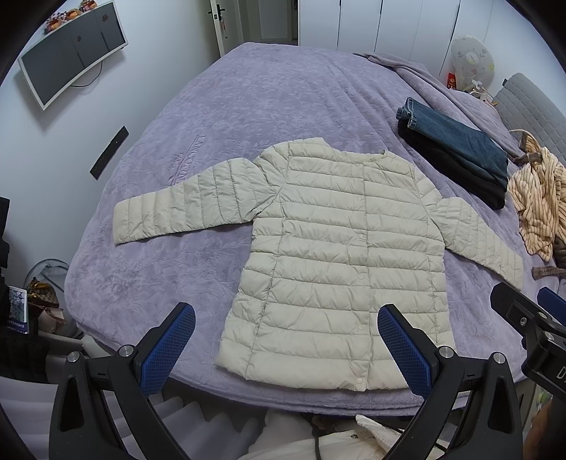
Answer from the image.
Can you tell how far the purple bedspread near (276, 102) is from the camera? Answer: 632 mm
In three-dimensional space, how far apart are the cream quilted puffer jacket near (339, 247) and pixel (293, 96)? Answer: 602 mm
Please report how much more distance separates the camera from pixel (402, 113) than from pixel (275, 399). Answer: 213 mm
Pick the farther one: pixel (293, 96) or pixel (309, 225). Answer: Pixel (293, 96)
Estimate the distance between the camera and pixel (340, 219). Answer: 399 mm
Distance from camera: which is greater, pixel (334, 331) or the cream quilted puffer jacket near (339, 247)? Answer: The cream quilted puffer jacket near (339, 247)
Tell me how far into the scene pixel (450, 320) sits, measured from the camera. Answer: 319 mm
